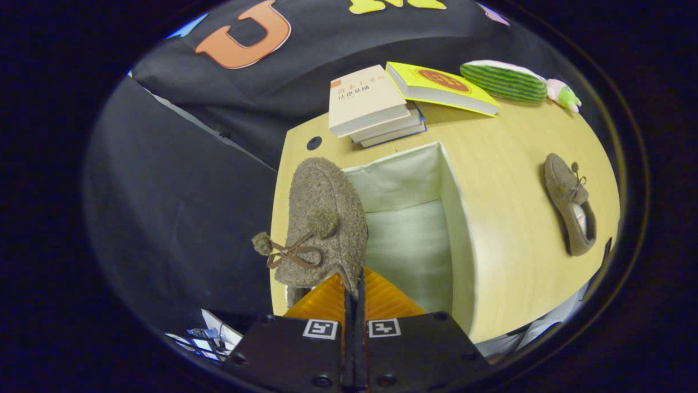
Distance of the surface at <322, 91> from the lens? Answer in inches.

Depth: 22.1 in.

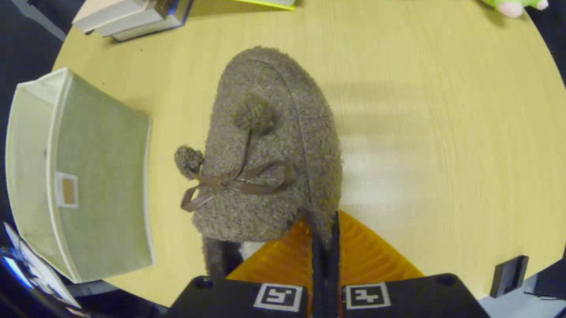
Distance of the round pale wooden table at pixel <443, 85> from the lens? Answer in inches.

Depth: 12.0 in.

